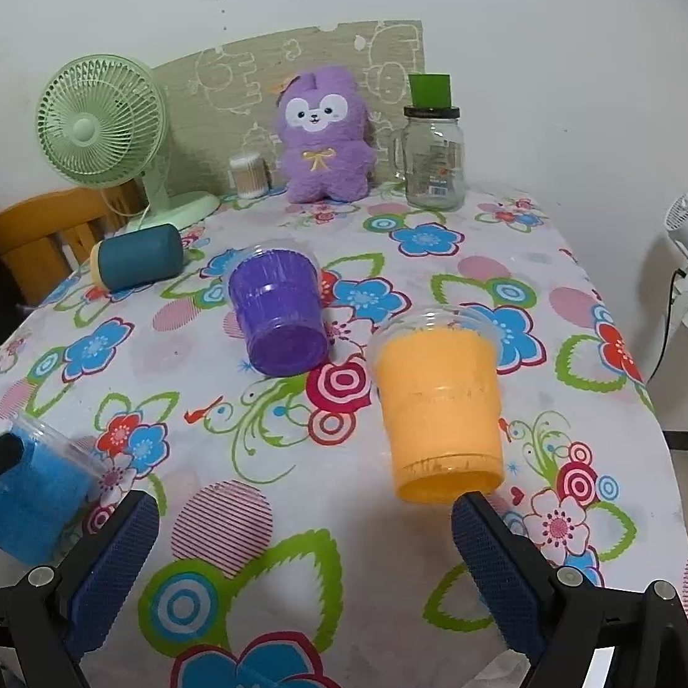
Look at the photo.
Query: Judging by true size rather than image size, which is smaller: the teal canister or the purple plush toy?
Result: The teal canister.
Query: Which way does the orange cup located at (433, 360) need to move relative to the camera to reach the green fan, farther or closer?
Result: Farther.
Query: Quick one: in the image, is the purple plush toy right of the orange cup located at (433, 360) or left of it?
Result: Left.
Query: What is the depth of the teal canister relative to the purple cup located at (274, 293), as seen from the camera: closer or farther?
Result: Farther.
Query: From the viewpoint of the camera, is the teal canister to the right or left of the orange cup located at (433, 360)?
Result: Left.
